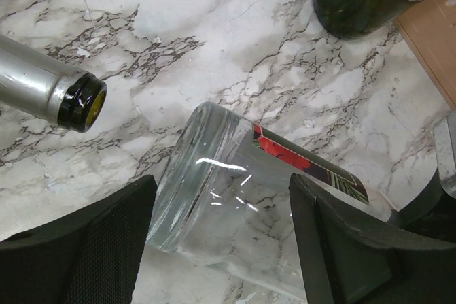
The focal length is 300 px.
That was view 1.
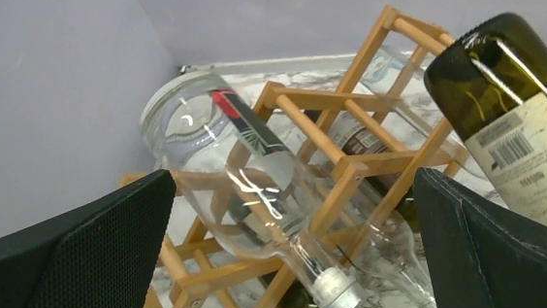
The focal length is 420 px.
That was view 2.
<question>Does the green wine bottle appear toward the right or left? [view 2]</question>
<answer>right</answer>
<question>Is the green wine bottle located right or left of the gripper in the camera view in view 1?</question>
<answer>right</answer>
